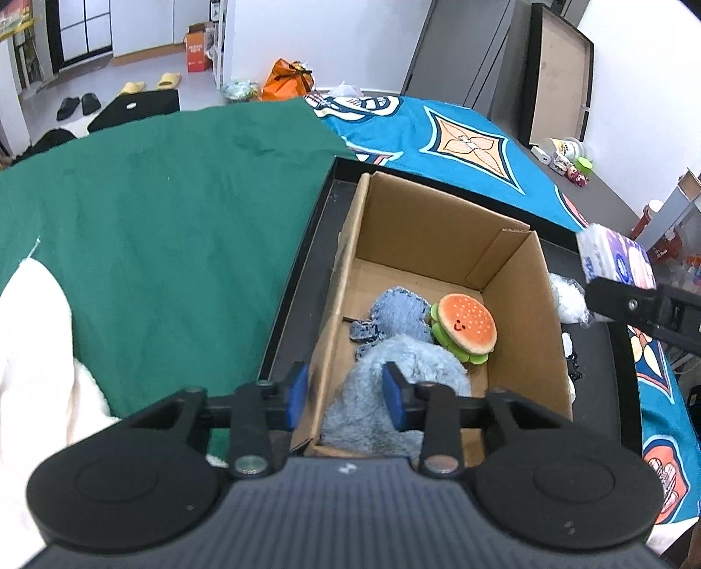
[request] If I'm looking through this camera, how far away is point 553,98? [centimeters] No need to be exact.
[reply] In this image, the depth of point 553,98 is roughly 64 cm.
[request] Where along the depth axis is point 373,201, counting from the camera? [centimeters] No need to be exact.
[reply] The z-distance from the camera to point 373,201 is 25 cm.
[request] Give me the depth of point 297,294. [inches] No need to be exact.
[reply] Point 297,294 lies at roughly 11 in from the camera.
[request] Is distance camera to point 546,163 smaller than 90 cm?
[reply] Yes
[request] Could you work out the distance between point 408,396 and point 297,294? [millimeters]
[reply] Going straight from point 408,396 to point 297,294 covers 192 mm.
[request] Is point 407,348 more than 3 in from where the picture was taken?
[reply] Yes
